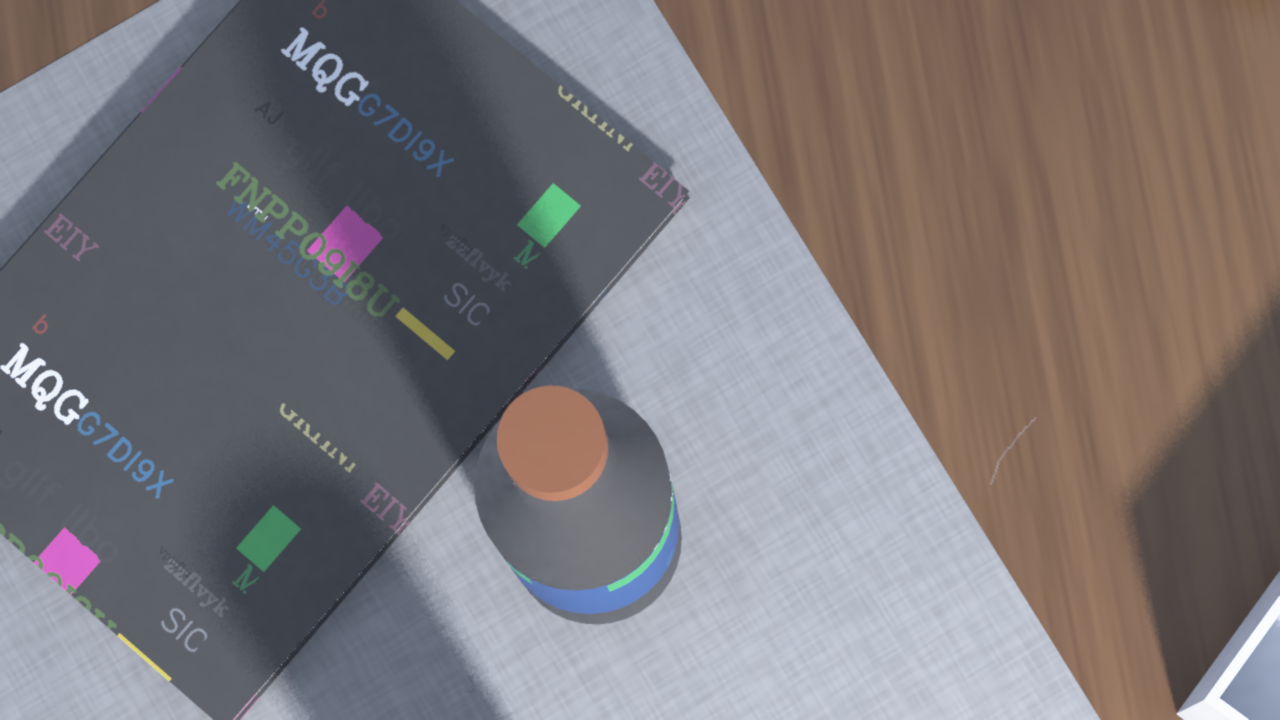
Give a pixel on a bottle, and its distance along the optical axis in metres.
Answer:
(580, 503), 0.891 metres

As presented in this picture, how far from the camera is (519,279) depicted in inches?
43.05

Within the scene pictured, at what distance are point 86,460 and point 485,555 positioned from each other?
5.65 inches

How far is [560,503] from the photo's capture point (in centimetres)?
88.3

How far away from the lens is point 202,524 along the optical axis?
3.552 ft

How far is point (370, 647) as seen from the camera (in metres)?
1.08

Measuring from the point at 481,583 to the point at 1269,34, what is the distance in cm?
34.2

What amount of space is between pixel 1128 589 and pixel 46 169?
1.353 feet

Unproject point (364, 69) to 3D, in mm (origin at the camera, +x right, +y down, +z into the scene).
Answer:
(-98, -104, 1109)

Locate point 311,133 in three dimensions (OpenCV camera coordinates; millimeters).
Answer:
(-117, -80, 1106)

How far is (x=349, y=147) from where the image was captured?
110.4 centimetres

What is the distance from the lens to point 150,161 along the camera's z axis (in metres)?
1.11

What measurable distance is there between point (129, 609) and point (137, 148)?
16.4cm

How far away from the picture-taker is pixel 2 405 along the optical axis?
1093 millimetres

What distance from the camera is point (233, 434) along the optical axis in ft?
3.57
